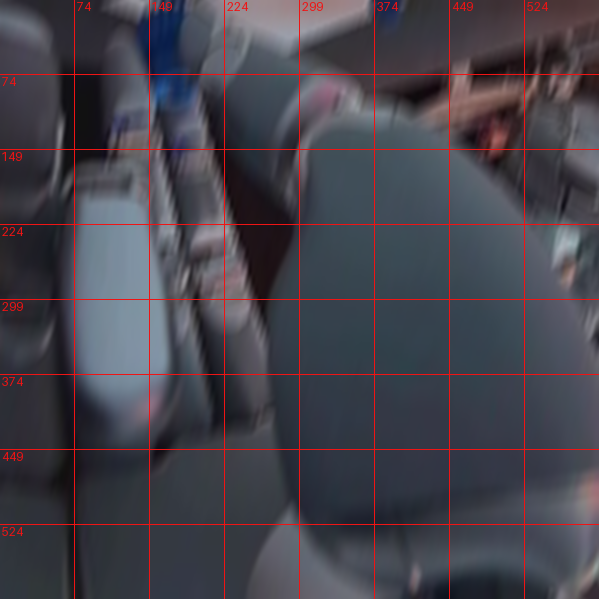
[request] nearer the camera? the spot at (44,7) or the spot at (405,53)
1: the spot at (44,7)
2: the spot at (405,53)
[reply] 1
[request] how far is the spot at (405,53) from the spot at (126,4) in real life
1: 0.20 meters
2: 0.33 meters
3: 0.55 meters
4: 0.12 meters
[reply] 2
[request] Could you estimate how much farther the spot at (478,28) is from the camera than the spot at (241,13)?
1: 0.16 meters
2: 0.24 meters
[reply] 1
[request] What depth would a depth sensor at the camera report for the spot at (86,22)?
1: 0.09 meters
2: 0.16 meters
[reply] 2
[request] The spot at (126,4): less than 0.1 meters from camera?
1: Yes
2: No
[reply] 2
